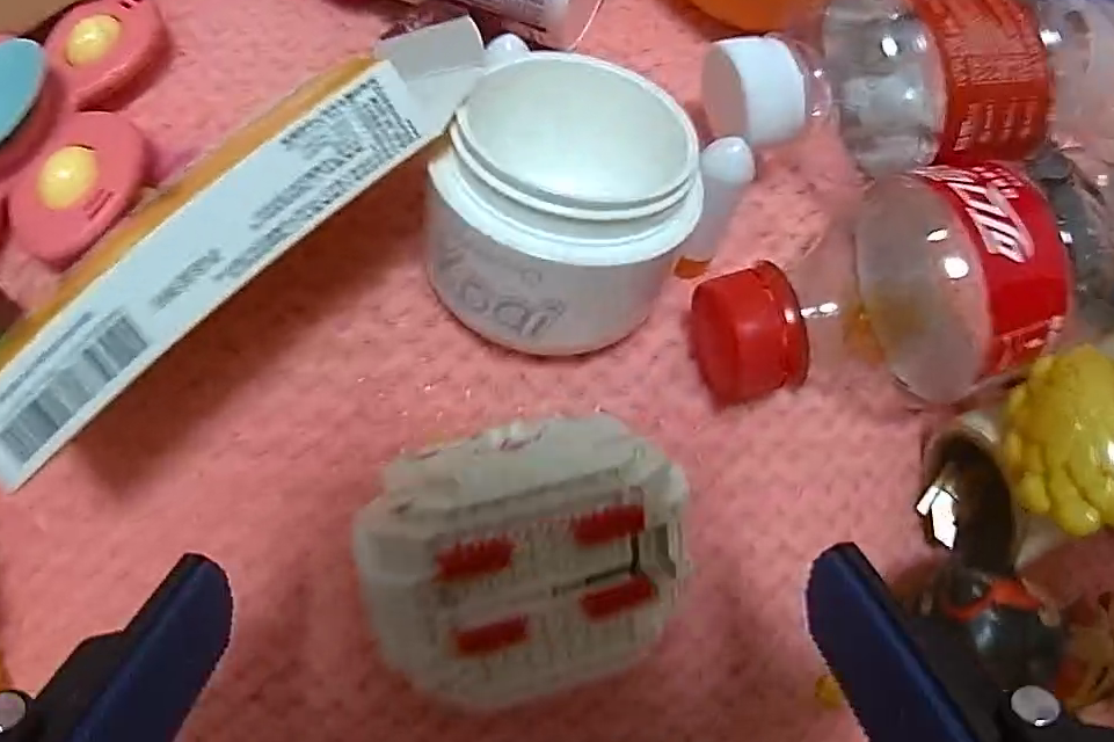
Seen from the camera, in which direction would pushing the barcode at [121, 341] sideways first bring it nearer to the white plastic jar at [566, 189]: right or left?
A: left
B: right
B: right
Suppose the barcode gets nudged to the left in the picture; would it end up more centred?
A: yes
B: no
B: no
